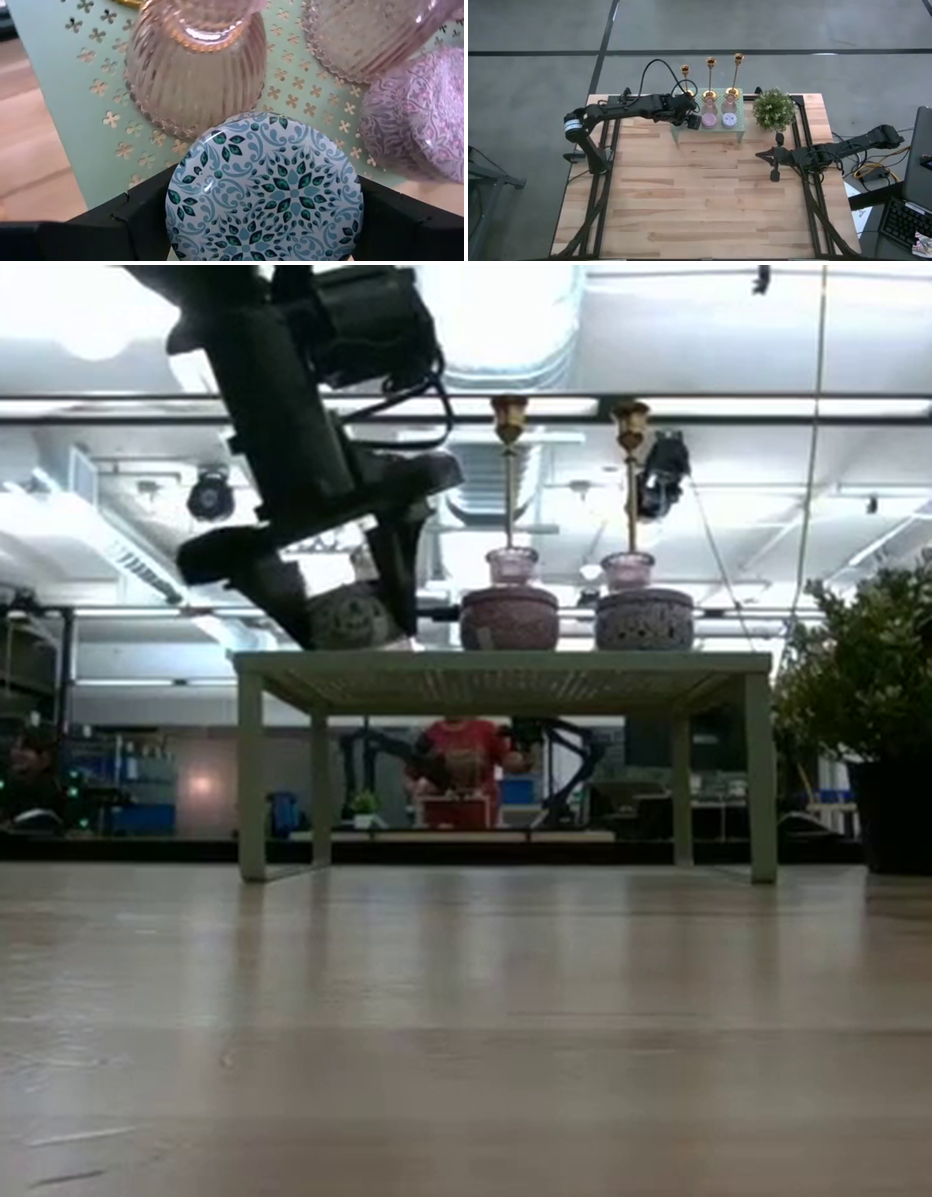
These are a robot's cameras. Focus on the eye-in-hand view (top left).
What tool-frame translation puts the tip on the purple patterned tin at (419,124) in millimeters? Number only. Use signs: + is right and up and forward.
[64, 27, -8]
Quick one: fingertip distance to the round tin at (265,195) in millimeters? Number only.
36
